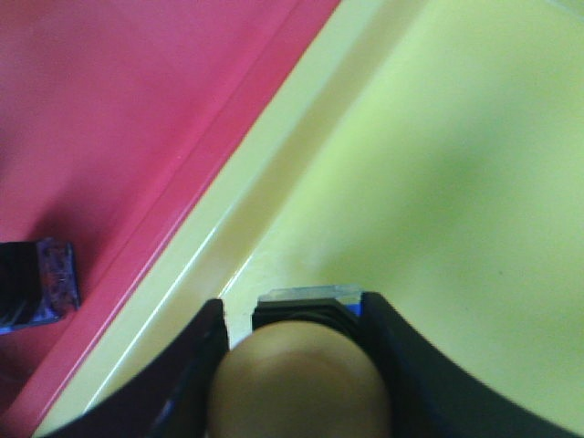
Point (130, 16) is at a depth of 9 inches.
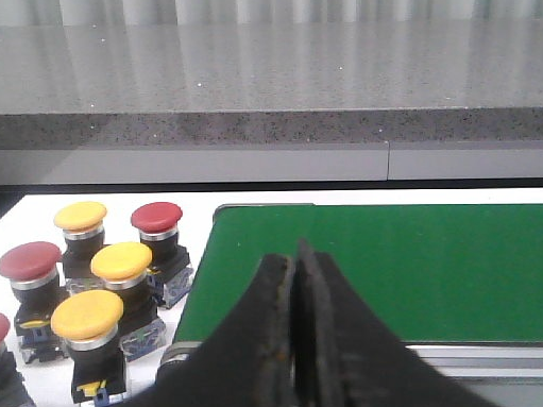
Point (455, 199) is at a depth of 22 inches.
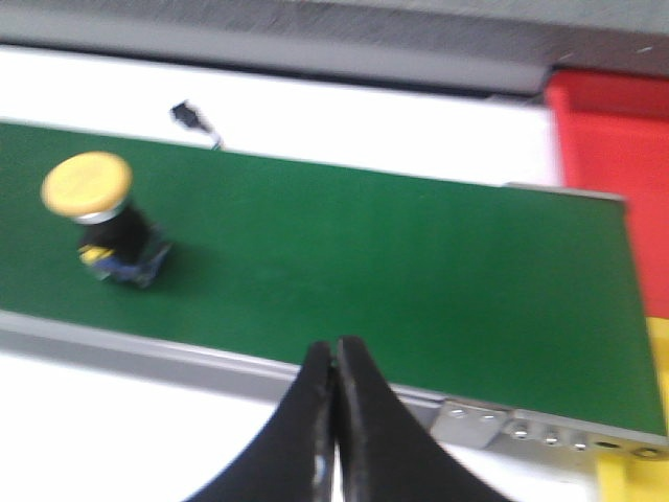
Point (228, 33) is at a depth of 19 inches.
